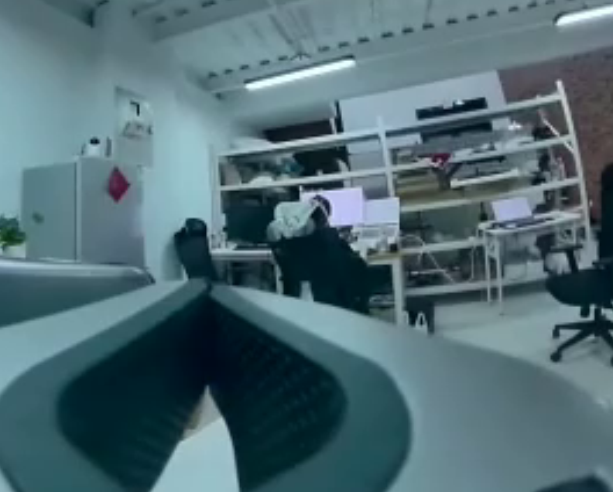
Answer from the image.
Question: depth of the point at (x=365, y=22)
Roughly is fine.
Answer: Roughly 3.0 meters from the viewpoint.

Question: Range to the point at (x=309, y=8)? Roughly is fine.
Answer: Roughly 2.6 meters.

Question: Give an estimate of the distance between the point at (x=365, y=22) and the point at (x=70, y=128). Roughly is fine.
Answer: Roughly 2.9 meters.

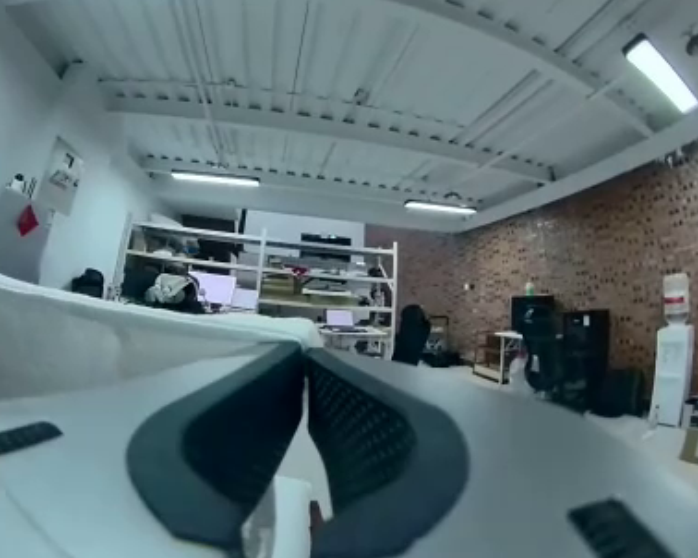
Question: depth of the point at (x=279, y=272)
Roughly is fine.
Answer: Roughly 3.6 meters from the viewpoint.

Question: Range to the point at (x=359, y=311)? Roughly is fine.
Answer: Roughly 4.1 meters.

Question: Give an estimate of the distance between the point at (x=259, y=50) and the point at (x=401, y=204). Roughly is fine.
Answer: Roughly 3.2 meters.

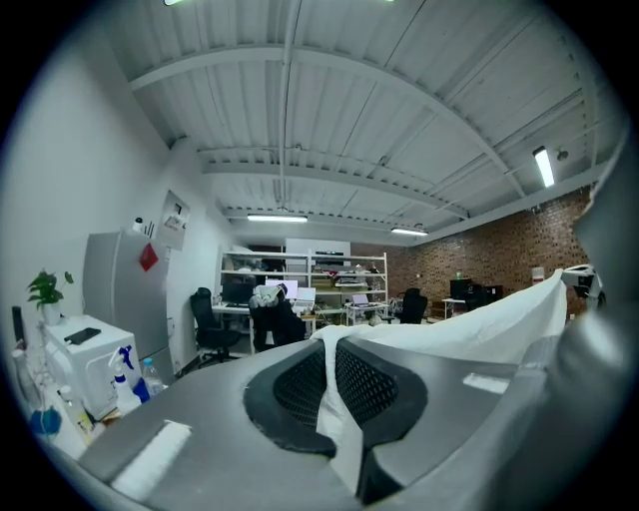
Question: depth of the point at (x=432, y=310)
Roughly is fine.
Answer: Roughly 3.6 meters from the viewpoint.

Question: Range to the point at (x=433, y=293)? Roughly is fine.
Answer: Roughly 3.7 meters.

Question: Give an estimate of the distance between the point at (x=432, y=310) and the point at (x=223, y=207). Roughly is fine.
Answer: Roughly 6.0 meters.

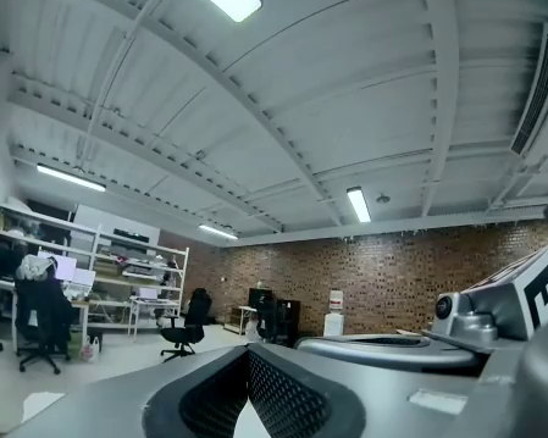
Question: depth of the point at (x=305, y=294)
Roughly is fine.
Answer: Roughly 3.8 meters from the viewpoint.

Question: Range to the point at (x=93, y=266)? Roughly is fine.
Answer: Roughly 2.1 meters.

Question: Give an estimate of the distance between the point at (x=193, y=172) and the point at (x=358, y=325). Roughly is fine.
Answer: Roughly 3.9 meters.

